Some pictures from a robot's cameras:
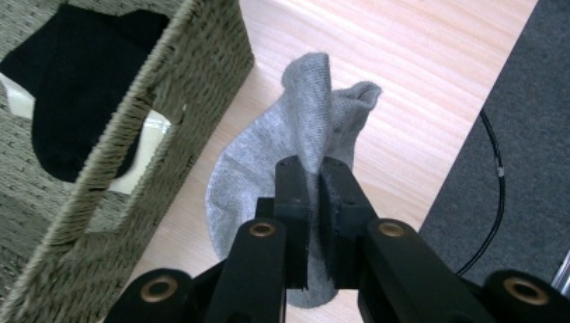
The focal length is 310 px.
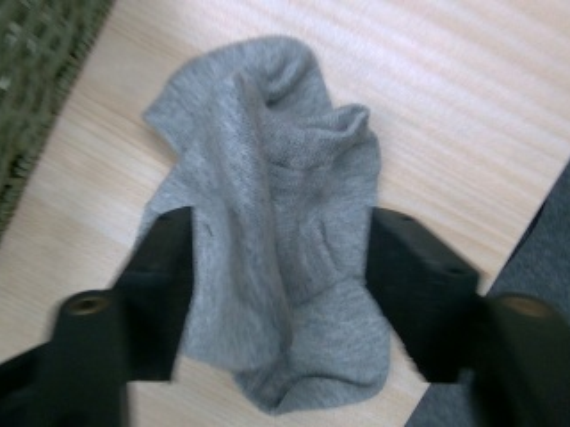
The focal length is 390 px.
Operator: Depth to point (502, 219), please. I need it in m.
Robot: Somewhere near 0.166 metres.
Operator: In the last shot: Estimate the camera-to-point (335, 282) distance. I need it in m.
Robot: That's 0.165 metres.
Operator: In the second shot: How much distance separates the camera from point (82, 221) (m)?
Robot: I'd say 0.157 metres.
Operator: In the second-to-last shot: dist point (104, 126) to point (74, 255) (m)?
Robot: Close to 0.111 metres.
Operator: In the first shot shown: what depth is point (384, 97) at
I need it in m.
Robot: 0.263 metres from the camera.
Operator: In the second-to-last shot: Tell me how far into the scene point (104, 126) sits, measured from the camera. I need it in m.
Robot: The camera is 0.238 metres from point (104, 126).
